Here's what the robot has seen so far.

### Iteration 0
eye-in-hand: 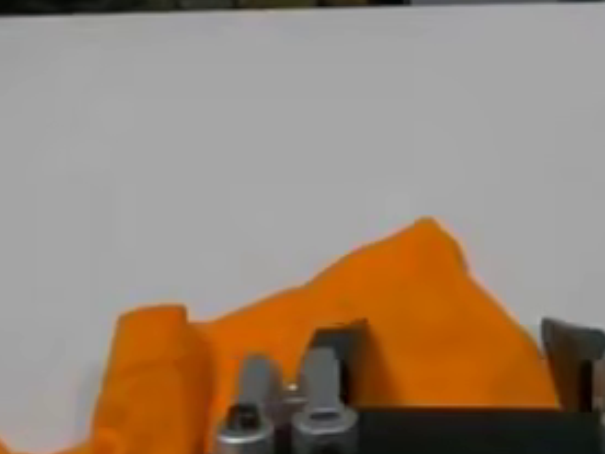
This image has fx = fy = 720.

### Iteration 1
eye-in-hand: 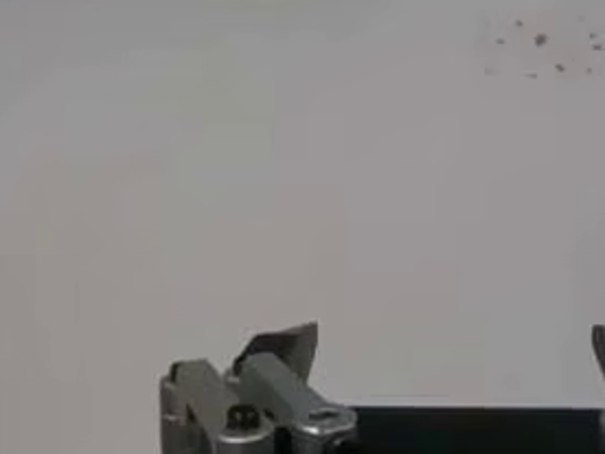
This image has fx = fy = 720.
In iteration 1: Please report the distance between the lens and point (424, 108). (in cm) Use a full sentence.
Along the camera's viewing axis, point (424, 108) is 45.4 cm out.

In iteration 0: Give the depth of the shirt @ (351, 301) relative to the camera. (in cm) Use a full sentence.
The camera is separated from the shirt @ (351, 301) by 24.4 cm.

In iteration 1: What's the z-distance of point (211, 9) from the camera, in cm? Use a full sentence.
From the lens, point (211, 9) is about 62.1 cm away.

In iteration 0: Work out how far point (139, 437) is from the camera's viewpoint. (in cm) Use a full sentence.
The picture puts point (139, 437) at a depth of 21.7 cm.

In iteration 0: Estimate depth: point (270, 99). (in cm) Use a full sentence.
The depth of point (270, 99) is 35.1 cm.

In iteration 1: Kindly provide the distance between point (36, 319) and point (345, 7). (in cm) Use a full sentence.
As the crow flies, point (36, 319) to point (345, 7) is 35.1 cm.

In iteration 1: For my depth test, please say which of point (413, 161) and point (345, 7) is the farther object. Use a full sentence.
In terms of distance to the camera, between point (413, 161) and point (345, 7) the larger belongs to point (345, 7).

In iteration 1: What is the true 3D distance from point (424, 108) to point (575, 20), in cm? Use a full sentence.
The direct distance between point (424, 108) and point (575, 20) works out to 16.3 cm.

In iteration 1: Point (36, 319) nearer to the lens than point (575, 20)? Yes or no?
Yes

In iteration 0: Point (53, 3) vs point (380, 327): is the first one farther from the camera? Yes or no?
Yes

